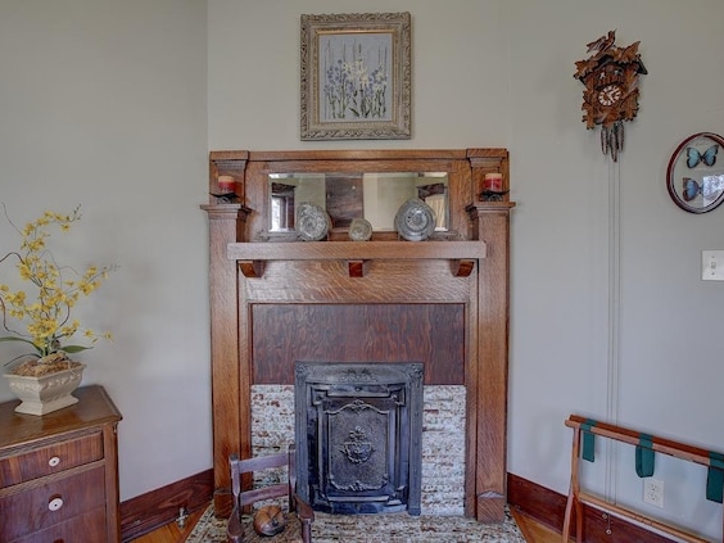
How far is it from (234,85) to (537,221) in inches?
76.1

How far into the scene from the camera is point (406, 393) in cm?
203

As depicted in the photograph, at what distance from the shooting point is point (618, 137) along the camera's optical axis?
1.73 meters

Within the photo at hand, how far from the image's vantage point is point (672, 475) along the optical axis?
5.34ft

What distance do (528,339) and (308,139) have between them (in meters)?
1.73

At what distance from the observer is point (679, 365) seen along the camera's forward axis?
5.32 feet

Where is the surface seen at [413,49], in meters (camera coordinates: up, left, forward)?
(1.30, -0.30, 2.09)

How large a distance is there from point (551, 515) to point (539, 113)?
2215 millimetres

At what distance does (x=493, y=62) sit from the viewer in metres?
2.08

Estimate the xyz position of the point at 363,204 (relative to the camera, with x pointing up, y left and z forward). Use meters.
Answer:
(0.39, -0.01, 2.08)

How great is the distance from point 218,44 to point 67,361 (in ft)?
6.16

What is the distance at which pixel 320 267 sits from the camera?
2034 mm

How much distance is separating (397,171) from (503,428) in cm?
157

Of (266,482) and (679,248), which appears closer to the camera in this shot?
(679,248)

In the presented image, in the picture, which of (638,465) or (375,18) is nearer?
(638,465)

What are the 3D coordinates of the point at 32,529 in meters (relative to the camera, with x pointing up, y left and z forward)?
(-0.90, 1.15, 1.23)

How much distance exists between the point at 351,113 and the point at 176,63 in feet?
3.35

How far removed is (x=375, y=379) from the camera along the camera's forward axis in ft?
6.64

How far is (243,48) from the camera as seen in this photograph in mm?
2097

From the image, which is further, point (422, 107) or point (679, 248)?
point (422, 107)

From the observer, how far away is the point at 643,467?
5.18 ft
